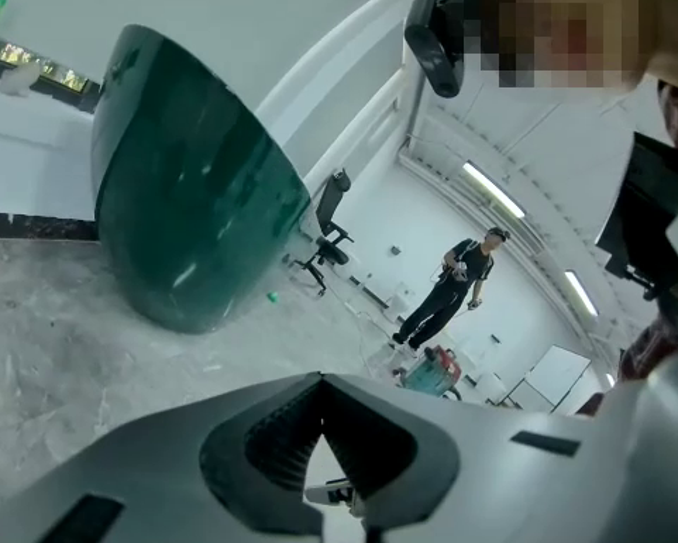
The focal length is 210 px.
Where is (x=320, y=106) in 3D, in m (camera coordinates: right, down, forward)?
(-0.121, -1.338, 1.463)

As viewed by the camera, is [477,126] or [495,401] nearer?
[477,126]

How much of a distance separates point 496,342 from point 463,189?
307.2 centimetres

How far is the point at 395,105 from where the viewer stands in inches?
99.76

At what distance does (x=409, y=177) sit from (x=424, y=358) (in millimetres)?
3701

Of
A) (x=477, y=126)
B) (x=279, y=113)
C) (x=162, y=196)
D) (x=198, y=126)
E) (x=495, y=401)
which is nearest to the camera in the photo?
(x=198, y=126)

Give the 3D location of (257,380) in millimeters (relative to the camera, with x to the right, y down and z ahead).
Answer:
(-300, 412, 716)

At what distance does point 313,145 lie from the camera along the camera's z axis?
1818 millimetres

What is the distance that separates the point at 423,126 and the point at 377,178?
1.27 meters

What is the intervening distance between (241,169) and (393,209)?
13.650 feet

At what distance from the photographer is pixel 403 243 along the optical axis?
415.4 cm

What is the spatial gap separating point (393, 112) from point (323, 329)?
122.81 inches

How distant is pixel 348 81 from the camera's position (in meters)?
1.45

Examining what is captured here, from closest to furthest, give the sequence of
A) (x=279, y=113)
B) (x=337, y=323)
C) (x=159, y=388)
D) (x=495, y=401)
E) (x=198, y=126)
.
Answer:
1. (x=198, y=126)
2. (x=159, y=388)
3. (x=279, y=113)
4. (x=337, y=323)
5. (x=495, y=401)

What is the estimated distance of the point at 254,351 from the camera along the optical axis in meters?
0.83

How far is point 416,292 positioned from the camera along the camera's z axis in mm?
4168

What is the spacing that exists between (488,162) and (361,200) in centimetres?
226.7

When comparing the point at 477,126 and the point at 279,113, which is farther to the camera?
the point at 477,126

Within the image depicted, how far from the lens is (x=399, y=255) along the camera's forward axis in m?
4.18

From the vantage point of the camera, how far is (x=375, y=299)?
4.16 meters

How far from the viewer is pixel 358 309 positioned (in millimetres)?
2798

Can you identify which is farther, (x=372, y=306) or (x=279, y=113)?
(x=372, y=306)

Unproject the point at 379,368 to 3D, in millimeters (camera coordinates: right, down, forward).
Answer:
(330, 763, 1597)
